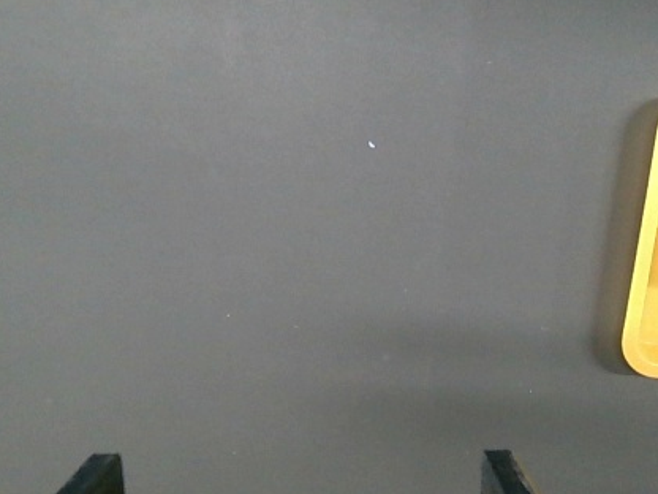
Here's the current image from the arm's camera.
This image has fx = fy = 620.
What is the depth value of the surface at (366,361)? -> 0.608 metres
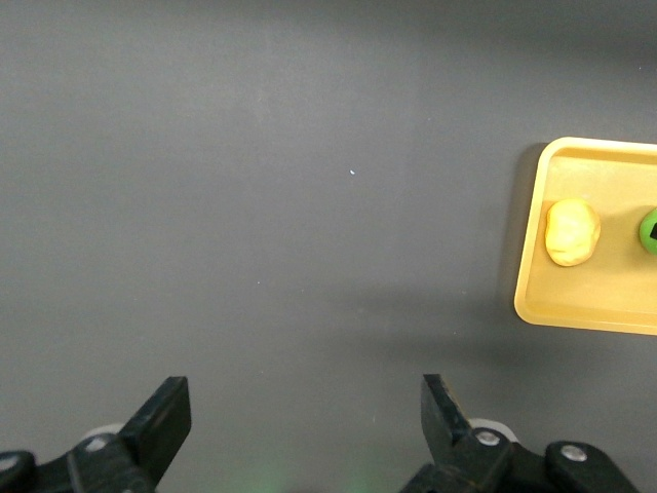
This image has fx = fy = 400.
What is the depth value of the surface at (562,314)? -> 0.584 metres
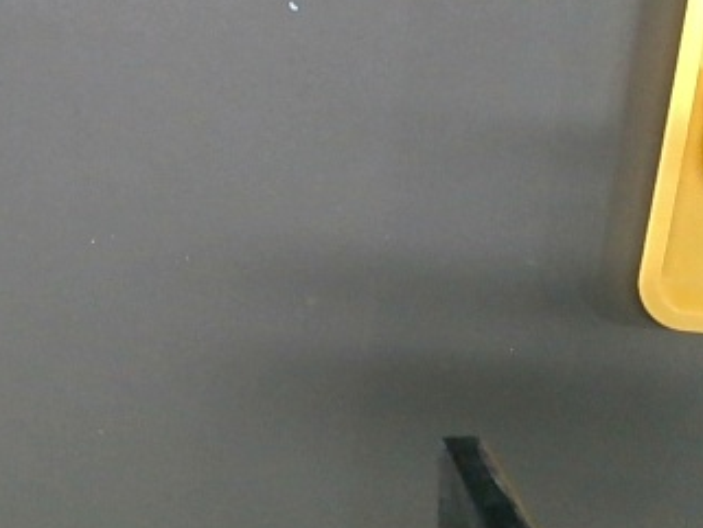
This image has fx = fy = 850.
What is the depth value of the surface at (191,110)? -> 0.569 metres
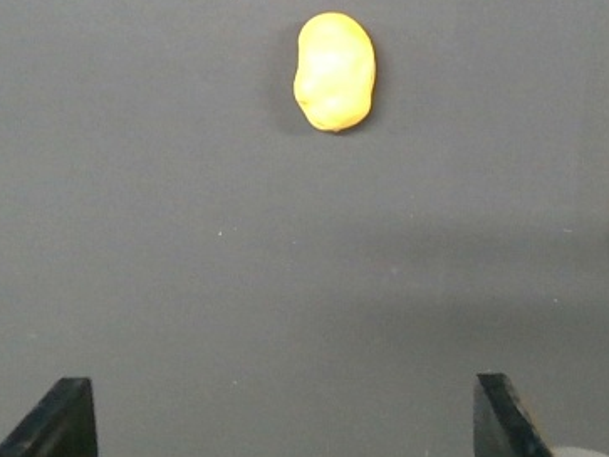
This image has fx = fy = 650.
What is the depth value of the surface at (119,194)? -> 0.592 metres
